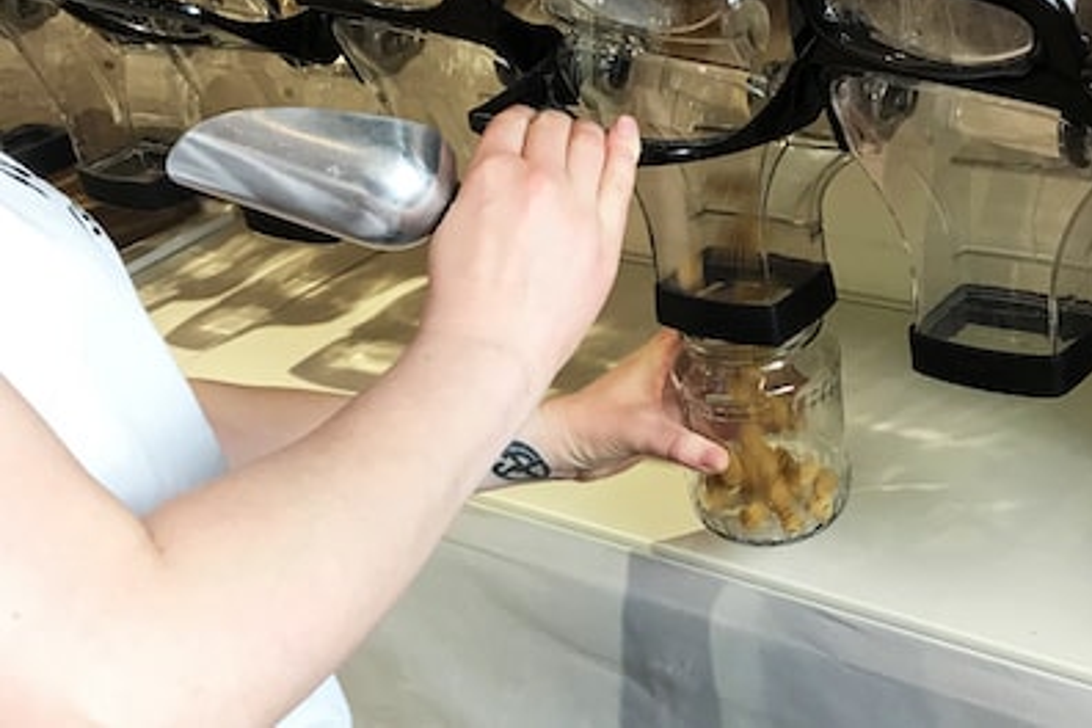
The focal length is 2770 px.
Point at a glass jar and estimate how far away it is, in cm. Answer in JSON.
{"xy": [767, 434], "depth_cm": 156.5}
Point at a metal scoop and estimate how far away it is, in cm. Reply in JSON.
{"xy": [324, 172], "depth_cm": 134.6}
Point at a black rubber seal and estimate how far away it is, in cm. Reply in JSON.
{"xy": [1007, 362], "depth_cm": 136.8}
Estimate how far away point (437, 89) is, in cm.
158.6
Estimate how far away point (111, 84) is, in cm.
179.7
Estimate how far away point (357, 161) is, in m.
1.345
